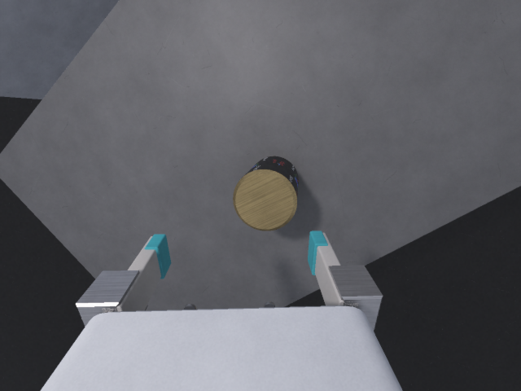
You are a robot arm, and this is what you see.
1. What's the sideways correction so the jaws line up with the can at pixel (267, 194)?
Right: 2.5 cm
2. The point at (281, 1): nearer than 80 cm to the end effector's fingertips? True or false?
True
3. How much left-right adjustment before the fingers are lined up with the point at (376, 8)?
Right: 16.1 cm
